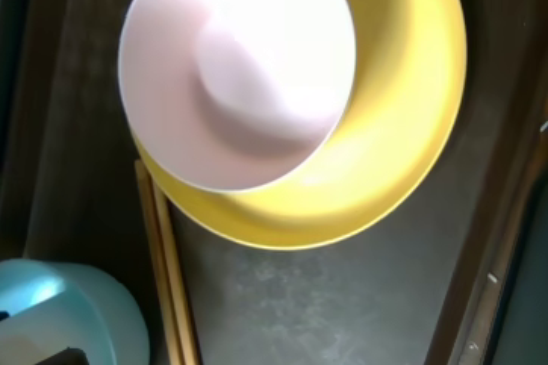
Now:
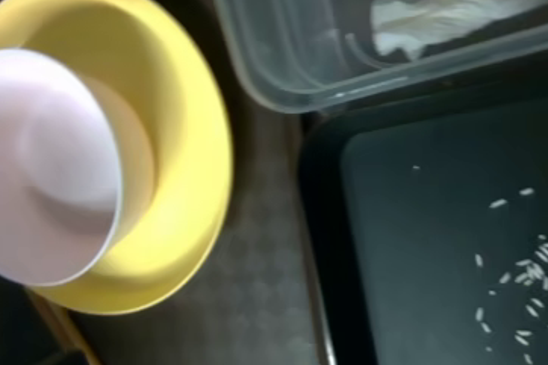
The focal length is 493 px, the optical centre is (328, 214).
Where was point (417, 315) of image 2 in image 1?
out of view
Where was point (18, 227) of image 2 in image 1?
[174, 113]
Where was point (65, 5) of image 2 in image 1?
out of view
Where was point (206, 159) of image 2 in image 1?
[403, 129]
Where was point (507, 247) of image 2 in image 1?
out of view
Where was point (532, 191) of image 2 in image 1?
out of view
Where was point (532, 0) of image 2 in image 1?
out of view
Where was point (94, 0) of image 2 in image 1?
out of view
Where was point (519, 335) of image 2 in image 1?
out of view
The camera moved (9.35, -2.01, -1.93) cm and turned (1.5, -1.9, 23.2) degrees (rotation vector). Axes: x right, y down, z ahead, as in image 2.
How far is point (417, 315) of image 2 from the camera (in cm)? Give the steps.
Same point in image 1: out of view, so can't triangulate
Estimated depth ≈ 25.8 cm
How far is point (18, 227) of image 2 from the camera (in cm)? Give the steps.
Same point in image 1: (174, 113)
Lens distortion: small
With the camera's turn undone = (174, 113) rotated by (-1.5, 1.9, -23.2) degrees = (168, 192)
Shift in x = 168 − 18 = 150 px
Pixels from centre = 168 − 328 = -160 px
Depth = (focal length × move right − pixels from centre × move ahead) ÷ shift = (493 × 9.35 − (-160) × (-1.93)) ÷ 150 = (4609.55 − 308.8) ÷ 150 = 4300.75 ÷ 150 = 28.7 cm
